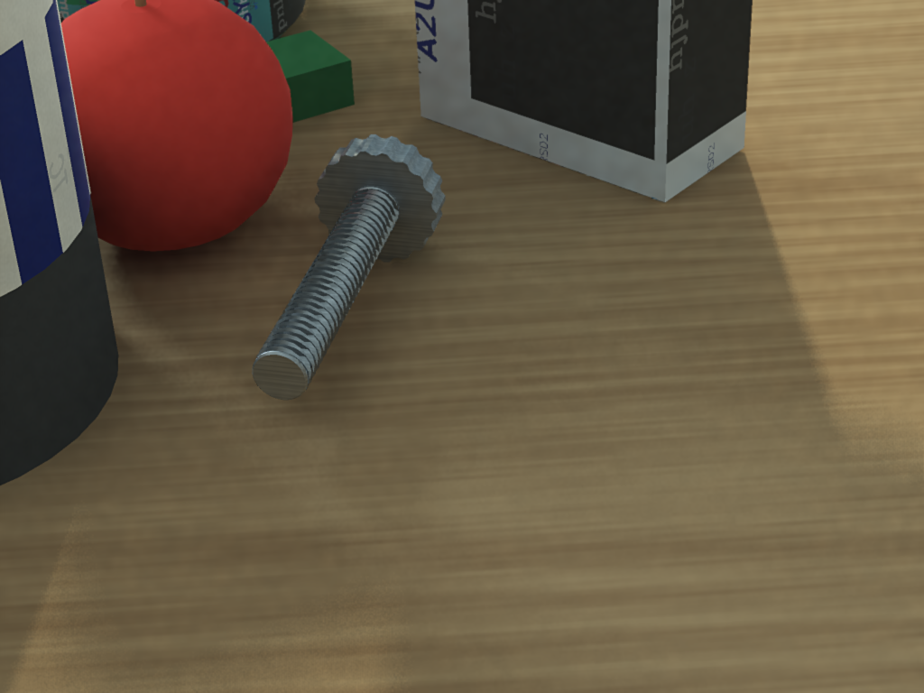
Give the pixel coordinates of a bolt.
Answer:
[367, 220]

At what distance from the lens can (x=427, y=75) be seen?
46.4 cm

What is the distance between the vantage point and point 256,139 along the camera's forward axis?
1.298 feet

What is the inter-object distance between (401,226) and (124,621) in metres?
0.128

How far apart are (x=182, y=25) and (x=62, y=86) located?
60 millimetres

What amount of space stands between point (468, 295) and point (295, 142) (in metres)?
0.090

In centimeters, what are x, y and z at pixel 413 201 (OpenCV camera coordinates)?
(-1.1, -3.3, 40.1)

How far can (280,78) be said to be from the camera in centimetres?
40.7

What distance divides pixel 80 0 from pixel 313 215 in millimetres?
102

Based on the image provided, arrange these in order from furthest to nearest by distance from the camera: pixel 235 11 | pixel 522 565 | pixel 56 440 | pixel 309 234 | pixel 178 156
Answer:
pixel 235 11 → pixel 309 234 → pixel 178 156 → pixel 56 440 → pixel 522 565

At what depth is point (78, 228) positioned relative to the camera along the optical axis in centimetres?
34.8

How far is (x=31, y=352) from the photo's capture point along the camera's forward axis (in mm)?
341

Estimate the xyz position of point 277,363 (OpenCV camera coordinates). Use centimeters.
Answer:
(-3.6, 0.3, 34.8)

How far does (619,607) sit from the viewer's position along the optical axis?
1.024 ft

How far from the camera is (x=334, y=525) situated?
33.4cm

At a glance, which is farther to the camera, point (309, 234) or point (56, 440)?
point (309, 234)

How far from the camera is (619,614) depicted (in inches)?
12.23

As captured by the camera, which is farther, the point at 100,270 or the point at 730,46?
the point at 730,46
